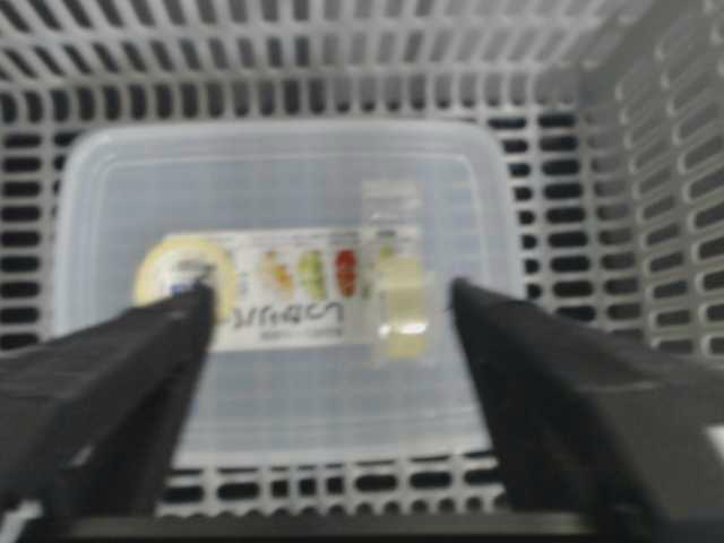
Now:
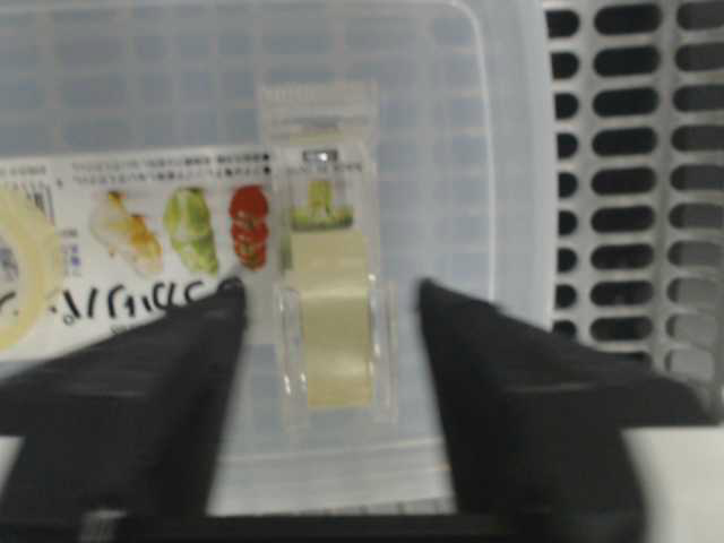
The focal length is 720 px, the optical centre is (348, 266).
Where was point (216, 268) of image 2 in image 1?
[326, 297]
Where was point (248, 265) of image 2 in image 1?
[344, 295]
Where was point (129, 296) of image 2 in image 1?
[274, 313]
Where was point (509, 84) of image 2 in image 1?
[490, 195]
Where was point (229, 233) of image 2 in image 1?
[334, 276]
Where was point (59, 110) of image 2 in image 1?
[242, 207]
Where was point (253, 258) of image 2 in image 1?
[347, 291]
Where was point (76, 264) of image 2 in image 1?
[244, 293]
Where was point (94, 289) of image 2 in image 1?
[253, 308]
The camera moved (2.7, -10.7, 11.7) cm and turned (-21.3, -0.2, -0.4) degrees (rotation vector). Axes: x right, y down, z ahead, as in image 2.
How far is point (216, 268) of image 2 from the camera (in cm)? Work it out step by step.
Match in image 1: (326, 297)
Lens distortion: small
With the camera's turn undone = (326, 297) rotated by (21.3, 0.2, 0.4) degrees = (328, 20)
Parallax in y = 20 - 268 = -248 px
Pixels from centre = 20 - 266 = -246 px
Depth = (focal length · move down - pixels from centre · move ahead) / parallax = (720 · (-10.7) - (-246) · 11.7) / (-248) = (-7704 - (-2878.2)) / (-248) = -4825.8 / (-248) = 19.5 cm
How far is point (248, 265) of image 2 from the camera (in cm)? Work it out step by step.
Match in image 1: (344, 295)
Lens distortion: small
With the camera's turn undone = (344, 295) rotated by (21.3, 0.2, 0.4) degrees = (347, 18)
Parallax in y = 18 - 265 = -247 px
Pixels from centre = 18 - 266 = -248 px
Depth = (focal length · move down - pixels from centre · move ahead) / parallax = (720 · (-10.7) - (-248) · 11.7) / (-247) = (-7704 - (-2901.6)) / (-247) = -4802.4 / (-247) = 19.4 cm
